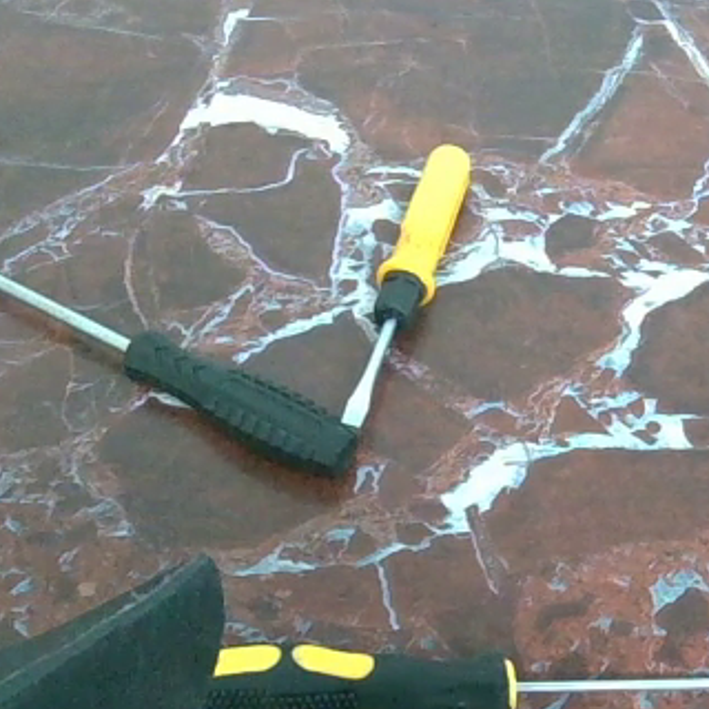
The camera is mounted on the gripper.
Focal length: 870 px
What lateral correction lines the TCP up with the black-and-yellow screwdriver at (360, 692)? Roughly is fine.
left: 22 millimetres
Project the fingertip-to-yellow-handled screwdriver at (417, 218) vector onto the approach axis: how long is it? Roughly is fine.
around 169 millimetres
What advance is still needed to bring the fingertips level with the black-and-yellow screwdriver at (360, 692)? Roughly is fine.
around 5 millimetres
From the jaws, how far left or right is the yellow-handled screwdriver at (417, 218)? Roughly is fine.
left: 16 millimetres
